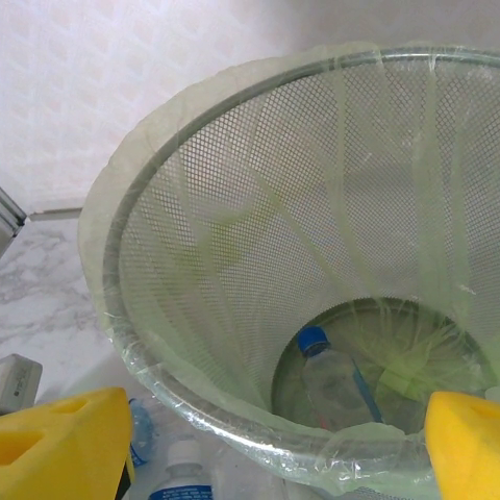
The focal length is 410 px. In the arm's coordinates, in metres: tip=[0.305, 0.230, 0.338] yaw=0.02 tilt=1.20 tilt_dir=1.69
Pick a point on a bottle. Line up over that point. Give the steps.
Bottle: at (340, 395)
Spot straight below the gripper: (312, 464)
Gap right in the picture ≈ -0.017 m, after correcting for the viewing angle (in raw pixels, the point is right of the landing spot)
Gap up in the picture ≈ 0.140 m
Picture right, in the arm's axes = (cos(yaw), sin(yaw)) = (cos(0.02), sin(0.02)) = (1.000, 0.020)
Picture up, in the arm's axes = (-sin(yaw), cos(yaw)) = (-0.020, 1.000)
Move = gap right * picture right + gap up * picture up = -0.017 * (1.000, 0.020) + 0.140 * (-0.020, 1.000) = (-0.020, 0.140) m
New position = tip + move = (0.305, 0.230) + (-0.020, 0.140) = (0.285, 0.370) m
Length of the move = sqrt((-0.020)^2 + 0.140^2) = 0.141 m
Lined up to begin with (within 0.02 m)? 0.141 >= 0.02, so no
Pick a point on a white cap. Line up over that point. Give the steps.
White cap: at (182, 452)
Spot straight below the gripper: (312, 464)
Gap right in the picture ≈ -0.163 m
Gap up in the picture ≈ 0.086 m
Picture right, in the arm's axes = (cos(yaw), sin(yaw)) = (cos(0.02), sin(0.02)) = (1.000, 0.020)
Picture up, in the arm's axes = (-sin(yaw), cos(yaw)) = (-0.020, 1.000)
Move = gap right * picture right + gap up * picture up = -0.163 * (1.000, 0.020) + 0.086 * (-0.020, 1.000) = (-0.165, 0.083) m
New position = tip + move = (0.305, 0.230) + (-0.165, 0.083) = (0.140, 0.313) m
Length of the move = sqrt((-0.165)^2 + 0.083^2) = 0.185 m
Lined up to begin with (within 0.02 m)? 0.185 >= 0.02, so no
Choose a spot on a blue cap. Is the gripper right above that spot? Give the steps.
Blue cap: at (311, 335)
Spot straight below the gripper: (312, 464)
Gap right in the picture ≈ -0.039 m
Gap up in the picture ≈ 0.200 m
Picture right, in the arm's axes = (cos(yaw), sin(yaw)) = (cos(0.02), sin(0.02)) = (1.000, 0.020)
Picture up, in the arm's axes = (-sin(yaw), cos(yaw)) = (-0.020, 1.000)
Move = gap right * picture right + gap up * picture up = -0.039 * (1.000, 0.020) + 0.200 * (-0.020, 1.000) = (-0.043, 0.199) m
New position = tip + move = (0.305, 0.230) + (-0.043, 0.199) = (0.262, 0.429) m
Length of the move = sqrt((-0.043)^2 + 0.199^2) = 0.204 m
Lined up (within 0.02 m)? 0.204 >= 0.02, so no
